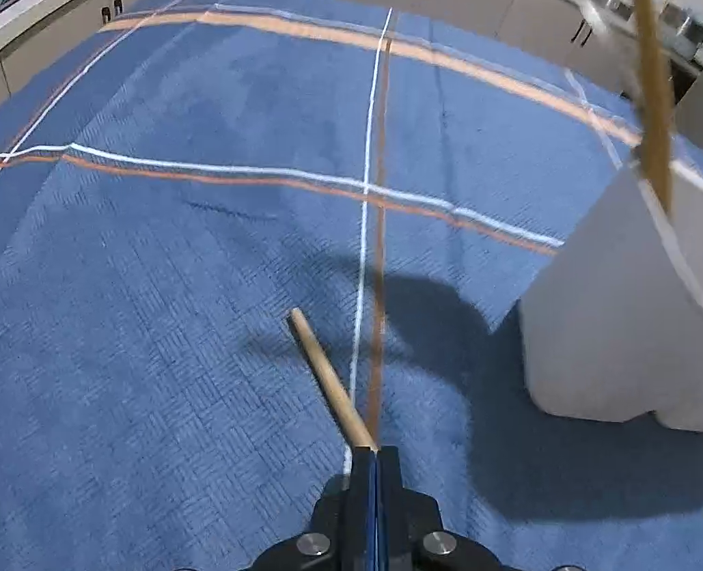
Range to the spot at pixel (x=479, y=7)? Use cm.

157.5 centimeters

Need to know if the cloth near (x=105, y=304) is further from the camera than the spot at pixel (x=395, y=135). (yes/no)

no

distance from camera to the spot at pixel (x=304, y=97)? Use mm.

252 millimeters

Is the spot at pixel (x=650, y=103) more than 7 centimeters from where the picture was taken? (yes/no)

yes

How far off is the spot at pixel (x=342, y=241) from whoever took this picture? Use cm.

18.7 centimeters

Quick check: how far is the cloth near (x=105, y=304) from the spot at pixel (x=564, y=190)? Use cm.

27.5 centimeters

